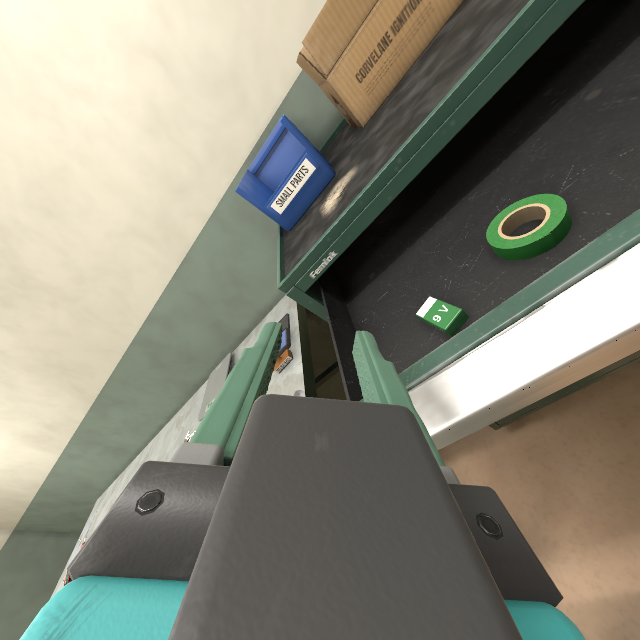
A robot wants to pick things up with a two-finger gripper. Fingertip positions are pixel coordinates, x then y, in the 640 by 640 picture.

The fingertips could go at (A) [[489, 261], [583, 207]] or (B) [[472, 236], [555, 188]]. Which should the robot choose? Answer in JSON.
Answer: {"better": "A", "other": "slips"}

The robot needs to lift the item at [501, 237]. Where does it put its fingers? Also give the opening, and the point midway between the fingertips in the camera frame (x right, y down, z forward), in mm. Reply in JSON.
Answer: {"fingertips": [[481, 253], [585, 204]], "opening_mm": 84, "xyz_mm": [205, -87, 250]}

